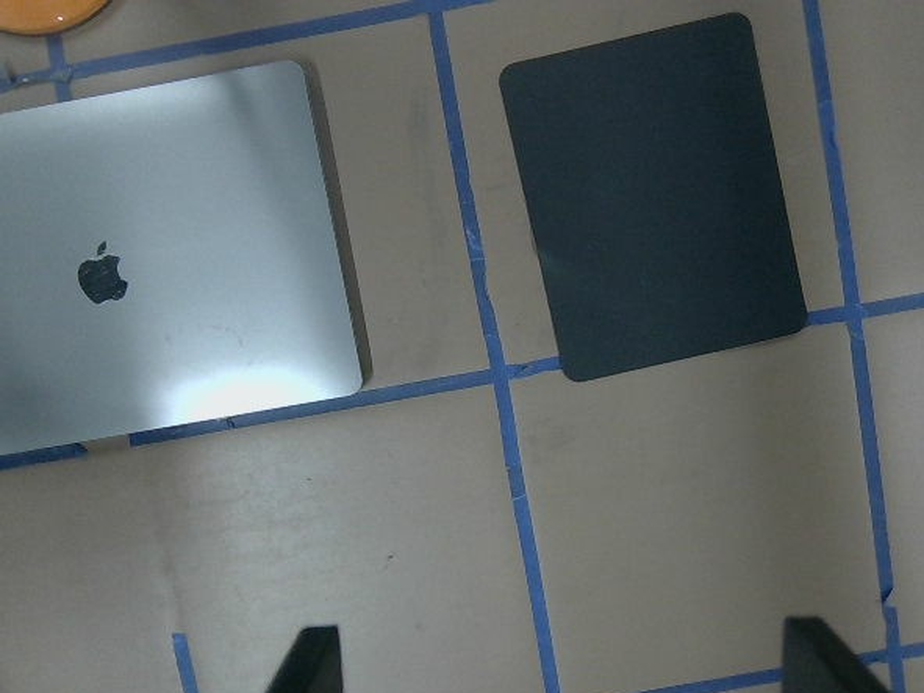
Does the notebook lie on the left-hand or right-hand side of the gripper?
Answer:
That's left.
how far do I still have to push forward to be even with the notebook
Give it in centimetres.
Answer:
Approximately 32.2 cm.
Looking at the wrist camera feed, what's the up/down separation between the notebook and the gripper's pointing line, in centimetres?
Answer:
The notebook is 10.3 cm up.
